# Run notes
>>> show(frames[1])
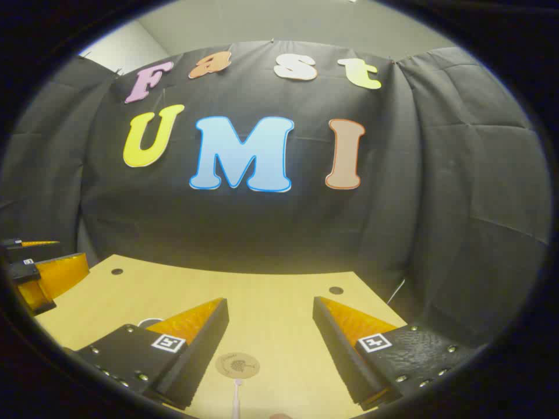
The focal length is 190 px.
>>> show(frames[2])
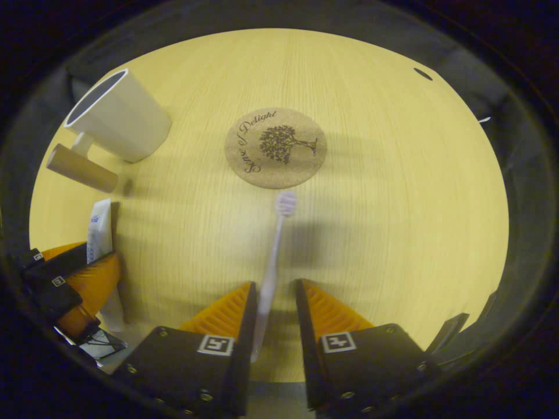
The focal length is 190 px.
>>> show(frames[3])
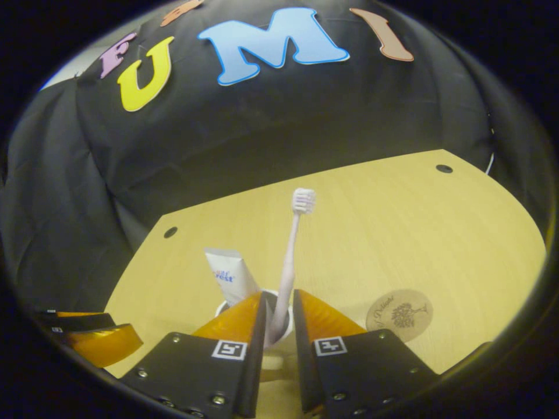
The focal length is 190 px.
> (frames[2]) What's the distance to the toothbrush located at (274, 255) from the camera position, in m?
Roughly 0.156 m
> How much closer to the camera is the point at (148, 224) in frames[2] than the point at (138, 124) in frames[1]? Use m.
0.391 m
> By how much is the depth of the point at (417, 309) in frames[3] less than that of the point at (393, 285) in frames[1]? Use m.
0.536 m
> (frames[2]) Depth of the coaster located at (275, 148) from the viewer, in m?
Roughly 0.177 m
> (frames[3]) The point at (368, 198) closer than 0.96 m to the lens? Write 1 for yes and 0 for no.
1
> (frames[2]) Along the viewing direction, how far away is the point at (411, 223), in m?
Roughly 0.167 m
